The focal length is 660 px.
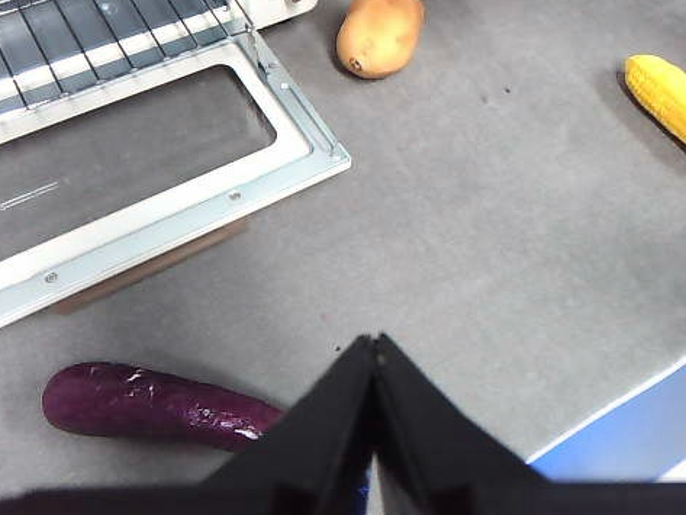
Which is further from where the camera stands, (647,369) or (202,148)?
(202,148)

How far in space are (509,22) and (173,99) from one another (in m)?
0.31

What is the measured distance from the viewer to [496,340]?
1.528ft

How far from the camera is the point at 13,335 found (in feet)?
1.46

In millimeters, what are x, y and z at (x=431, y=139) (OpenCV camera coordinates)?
(73, -97, 535)

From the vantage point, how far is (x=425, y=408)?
0.10m

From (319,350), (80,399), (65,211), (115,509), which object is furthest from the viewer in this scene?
(65,211)

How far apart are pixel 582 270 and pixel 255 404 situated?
26.0 cm

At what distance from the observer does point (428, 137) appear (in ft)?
1.76

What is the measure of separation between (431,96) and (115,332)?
31.3cm

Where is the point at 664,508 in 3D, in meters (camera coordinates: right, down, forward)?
(0.026, 0.020, 0.054)

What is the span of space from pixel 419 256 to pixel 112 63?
10.61 inches

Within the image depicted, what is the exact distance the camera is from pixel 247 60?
504 millimetres

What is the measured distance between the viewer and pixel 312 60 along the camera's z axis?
1.838 feet

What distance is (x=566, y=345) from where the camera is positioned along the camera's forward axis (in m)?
0.47

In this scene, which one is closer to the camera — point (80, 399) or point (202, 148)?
point (80, 399)

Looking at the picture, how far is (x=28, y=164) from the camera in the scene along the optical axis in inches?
19.57

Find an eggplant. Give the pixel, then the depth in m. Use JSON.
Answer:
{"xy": [160, 404], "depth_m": 0.398}
